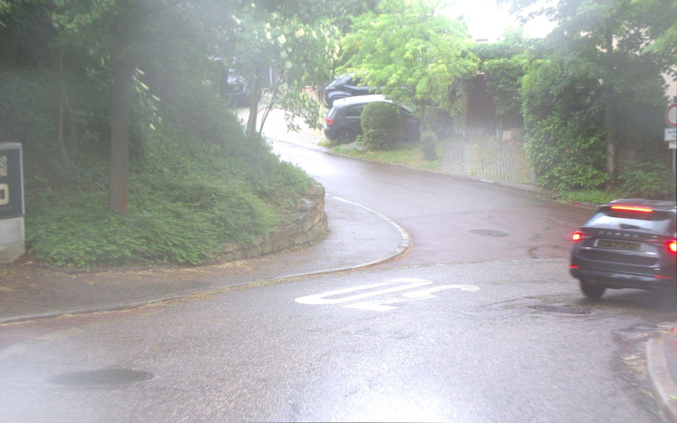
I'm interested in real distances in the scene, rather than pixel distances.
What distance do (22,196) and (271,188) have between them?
7.04 meters

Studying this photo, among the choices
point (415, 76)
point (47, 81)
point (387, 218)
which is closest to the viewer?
point (47, 81)

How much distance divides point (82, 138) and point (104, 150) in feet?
2.00

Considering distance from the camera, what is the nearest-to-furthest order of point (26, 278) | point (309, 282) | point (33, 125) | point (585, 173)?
point (26, 278)
point (309, 282)
point (33, 125)
point (585, 173)

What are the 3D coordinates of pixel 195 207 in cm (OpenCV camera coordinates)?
(-228, 0, 1951)

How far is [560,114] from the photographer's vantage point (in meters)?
32.8

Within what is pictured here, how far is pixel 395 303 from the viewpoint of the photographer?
15.4 meters

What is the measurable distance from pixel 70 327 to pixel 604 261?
23.8 feet

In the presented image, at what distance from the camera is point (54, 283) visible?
15115 mm

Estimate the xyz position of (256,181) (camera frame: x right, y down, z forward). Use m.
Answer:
(-1.49, -0.49, 22.75)

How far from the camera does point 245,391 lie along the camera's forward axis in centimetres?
887

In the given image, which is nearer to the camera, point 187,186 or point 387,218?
point 187,186

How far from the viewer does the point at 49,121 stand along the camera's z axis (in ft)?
66.5

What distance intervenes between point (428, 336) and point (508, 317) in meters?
2.53

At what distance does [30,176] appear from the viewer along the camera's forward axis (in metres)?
16.2

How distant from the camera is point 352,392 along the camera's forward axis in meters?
8.91

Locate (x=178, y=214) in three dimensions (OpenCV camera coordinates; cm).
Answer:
(-245, 11, 1872)

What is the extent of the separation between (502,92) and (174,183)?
67.0 ft

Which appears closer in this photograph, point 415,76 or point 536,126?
point 536,126

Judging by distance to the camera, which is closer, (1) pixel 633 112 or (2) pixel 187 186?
(2) pixel 187 186

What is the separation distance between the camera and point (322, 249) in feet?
71.5

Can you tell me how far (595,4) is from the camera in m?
28.5

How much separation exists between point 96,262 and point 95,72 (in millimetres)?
3567
